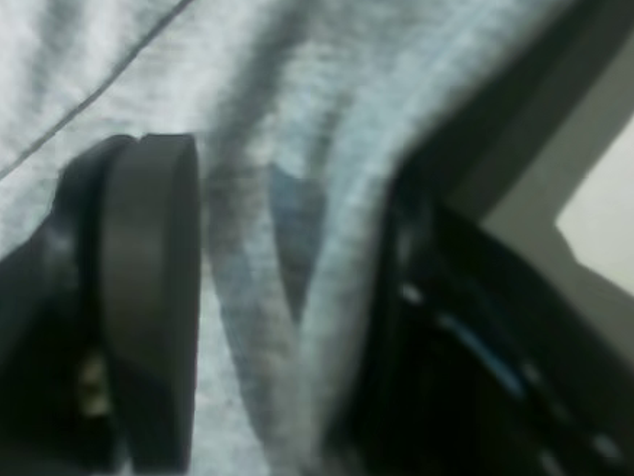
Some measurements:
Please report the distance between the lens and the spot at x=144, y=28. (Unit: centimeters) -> 13.0 cm
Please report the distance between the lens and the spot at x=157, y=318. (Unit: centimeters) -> 8.5 cm
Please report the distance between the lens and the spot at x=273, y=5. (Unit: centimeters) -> 10.4 cm
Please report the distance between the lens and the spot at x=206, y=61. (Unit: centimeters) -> 11.0 cm
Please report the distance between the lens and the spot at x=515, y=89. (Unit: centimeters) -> 9.4 cm
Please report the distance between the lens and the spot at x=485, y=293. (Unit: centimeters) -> 8.0 cm
